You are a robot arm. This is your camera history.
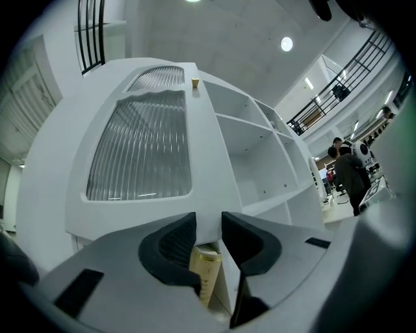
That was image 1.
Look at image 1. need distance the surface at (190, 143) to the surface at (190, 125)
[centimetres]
approx. 3.5 cm
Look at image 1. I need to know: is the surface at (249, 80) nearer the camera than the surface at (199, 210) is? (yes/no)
no
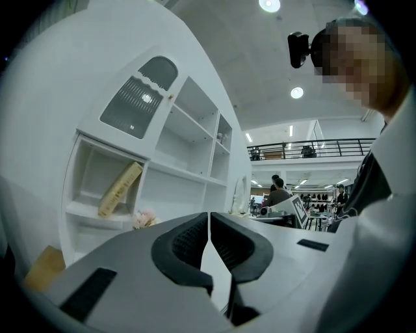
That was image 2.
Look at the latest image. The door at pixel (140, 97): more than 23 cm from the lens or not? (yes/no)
yes
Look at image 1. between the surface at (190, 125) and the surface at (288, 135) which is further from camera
the surface at (288, 135)
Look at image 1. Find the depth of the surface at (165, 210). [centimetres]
approx. 10.5 cm
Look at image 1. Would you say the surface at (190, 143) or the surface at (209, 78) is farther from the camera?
the surface at (209, 78)
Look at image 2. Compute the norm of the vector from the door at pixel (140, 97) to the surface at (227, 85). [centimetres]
approx. 512.5 cm
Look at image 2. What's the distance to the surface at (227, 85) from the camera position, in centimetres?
approx. 384.4 cm
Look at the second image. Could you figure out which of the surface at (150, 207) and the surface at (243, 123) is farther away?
the surface at (243, 123)
